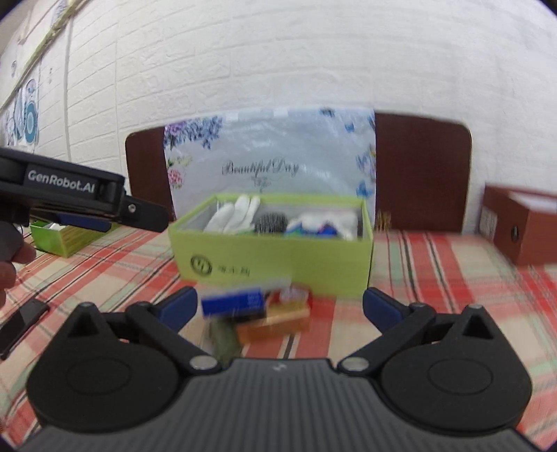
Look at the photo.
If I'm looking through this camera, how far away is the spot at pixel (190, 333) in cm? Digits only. 27.1
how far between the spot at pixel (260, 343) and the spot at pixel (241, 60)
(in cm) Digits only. 54.0
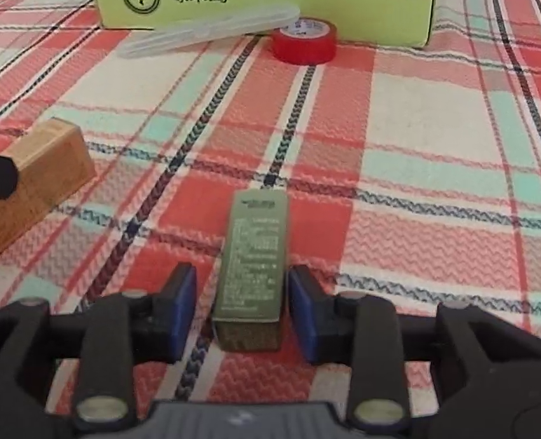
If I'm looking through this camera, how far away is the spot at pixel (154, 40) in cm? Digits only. 33.2
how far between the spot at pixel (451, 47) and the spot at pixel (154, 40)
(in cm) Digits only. 22.9
